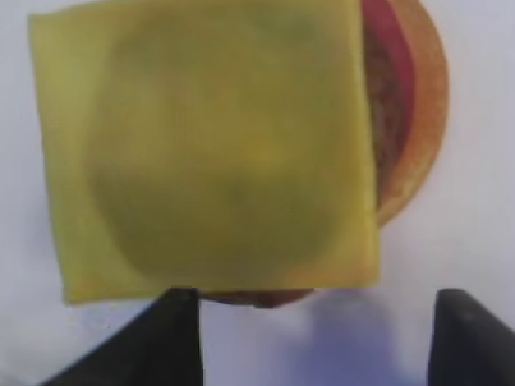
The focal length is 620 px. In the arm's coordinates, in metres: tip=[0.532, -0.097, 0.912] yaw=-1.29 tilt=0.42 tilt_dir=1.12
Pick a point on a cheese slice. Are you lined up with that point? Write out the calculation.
Cheese slice: pixel (205, 104)
Where the gripper would land: (362, 290)
Gap right in the picture ≈ -0.042 m
Gap up in the picture ≈ 0.048 m
Picture right, in the arm's axes = (cos(yaw), sin(yaw)) = (cos(-1.29), sin(-1.29)) = (0.277, -0.961)
Picture up, in the arm's axes = (-sin(yaw), cos(yaw)) = (0.961, 0.277)
Move = gap right × picture right + gap up × picture up = -0.042 × (0.277, -0.961) + 0.048 × (0.961, 0.277) = (0.034, 0.054) m
New position = tip + move = (0.532, -0.097) + (0.034, 0.054) = (0.566, -0.043) m
Distance to move = √(0.034² + 0.054²) = 0.064 m
Lined up (within 0.02 m)? 0.064 ≥ 0.02, so no
